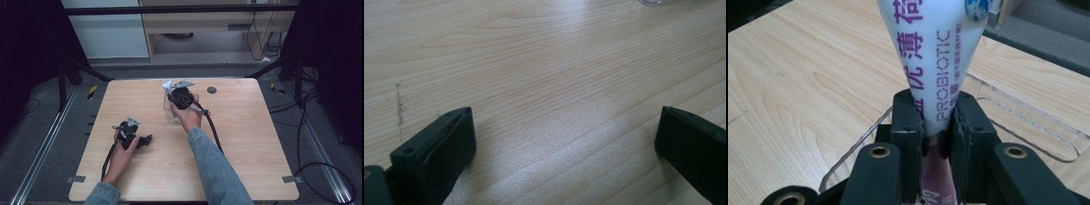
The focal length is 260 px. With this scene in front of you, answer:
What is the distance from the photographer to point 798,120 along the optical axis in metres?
0.264

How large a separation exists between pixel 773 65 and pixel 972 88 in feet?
0.778

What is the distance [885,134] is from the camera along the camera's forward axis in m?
0.088

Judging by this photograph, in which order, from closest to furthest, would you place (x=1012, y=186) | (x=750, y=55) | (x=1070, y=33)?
(x=1012, y=186)
(x=750, y=55)
(x=1070, y=33)

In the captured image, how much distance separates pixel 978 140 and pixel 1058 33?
1452 millimetres

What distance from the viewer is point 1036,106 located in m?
0.271

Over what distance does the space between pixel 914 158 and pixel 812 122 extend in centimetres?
20.7

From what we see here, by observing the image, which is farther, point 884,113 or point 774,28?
point 774,28

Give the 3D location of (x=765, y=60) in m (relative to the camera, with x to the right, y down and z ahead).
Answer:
(-0.179, -0.052, 0.322)

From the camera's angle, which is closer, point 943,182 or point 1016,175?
point 1016,175

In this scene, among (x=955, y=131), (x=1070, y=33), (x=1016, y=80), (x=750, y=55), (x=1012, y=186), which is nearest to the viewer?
(x=1012, y=186)

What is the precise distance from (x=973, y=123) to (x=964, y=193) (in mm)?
22

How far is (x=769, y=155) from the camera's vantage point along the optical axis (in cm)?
24.0

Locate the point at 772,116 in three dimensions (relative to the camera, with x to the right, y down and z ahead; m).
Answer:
(-0.140, 0.014, 0.267)

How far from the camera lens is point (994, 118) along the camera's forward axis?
0.262 m

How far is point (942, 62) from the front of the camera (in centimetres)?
7.7

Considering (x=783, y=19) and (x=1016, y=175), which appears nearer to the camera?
(x=1016, y=175)

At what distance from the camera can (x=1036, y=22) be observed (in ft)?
4.422

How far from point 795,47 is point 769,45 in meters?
0.038

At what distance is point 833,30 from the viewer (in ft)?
1.179

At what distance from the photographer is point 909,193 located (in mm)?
81

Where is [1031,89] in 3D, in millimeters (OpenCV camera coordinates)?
(134, -14, 287)

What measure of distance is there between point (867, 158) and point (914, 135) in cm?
1.6
